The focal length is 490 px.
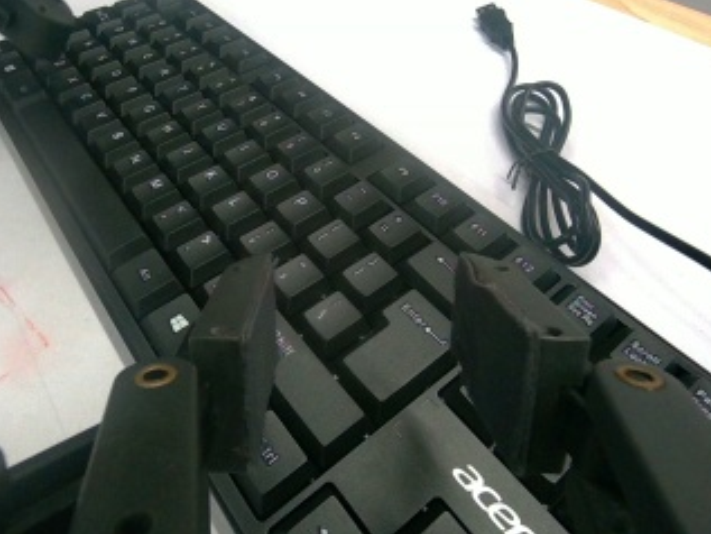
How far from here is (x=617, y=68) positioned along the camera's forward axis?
0.288 m

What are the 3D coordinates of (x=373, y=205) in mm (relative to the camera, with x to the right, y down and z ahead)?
(6, -22, 174)

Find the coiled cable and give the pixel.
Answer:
[543, 164]

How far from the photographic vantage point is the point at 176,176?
7.33 inches

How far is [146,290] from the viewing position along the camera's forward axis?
151mm

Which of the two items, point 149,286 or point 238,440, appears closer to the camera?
point 238,440

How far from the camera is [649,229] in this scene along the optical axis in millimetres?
156

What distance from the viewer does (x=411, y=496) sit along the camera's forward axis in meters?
0.121

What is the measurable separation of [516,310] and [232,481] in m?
0.085

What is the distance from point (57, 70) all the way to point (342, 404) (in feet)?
0.720

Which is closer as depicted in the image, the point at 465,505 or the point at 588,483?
the point at 588,483

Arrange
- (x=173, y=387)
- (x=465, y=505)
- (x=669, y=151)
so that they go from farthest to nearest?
(x=669, y=151) → (x=465, y=505) → (x=173, y=387)

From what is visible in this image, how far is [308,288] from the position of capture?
153mm

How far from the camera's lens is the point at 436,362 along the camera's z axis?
0.139m

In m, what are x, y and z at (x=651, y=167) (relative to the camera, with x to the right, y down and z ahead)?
(0.137, -0.046, 0.234)

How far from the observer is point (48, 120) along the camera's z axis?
20.7 centimetres

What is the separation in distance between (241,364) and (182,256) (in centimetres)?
9.8

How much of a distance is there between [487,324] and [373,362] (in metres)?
0.057
